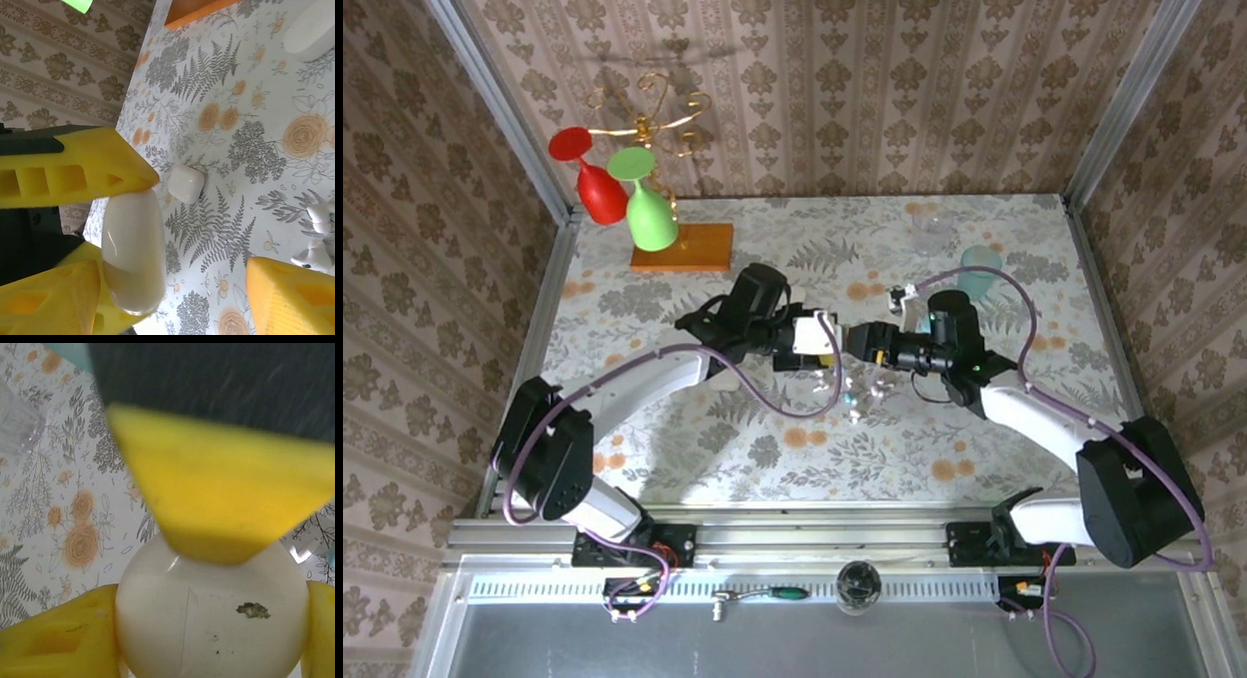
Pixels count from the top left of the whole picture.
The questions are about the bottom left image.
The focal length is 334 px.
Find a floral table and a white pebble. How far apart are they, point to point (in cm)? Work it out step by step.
Floral table: at (35, 533), depth ≈ 36.4 cm
White pebble: at (189, 619), depth ≈ 7.3 cm
Difference across the image ≈ 18.8 cm
Depth difference = 36.4 − 7.3 = 29.1 cm
Total distance = √(difference across the image² + depth difference²) = √(18.8² + 29.1²) = 34.6 cm
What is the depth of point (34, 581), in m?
0.341
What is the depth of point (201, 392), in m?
0.043
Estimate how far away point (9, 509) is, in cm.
39.6
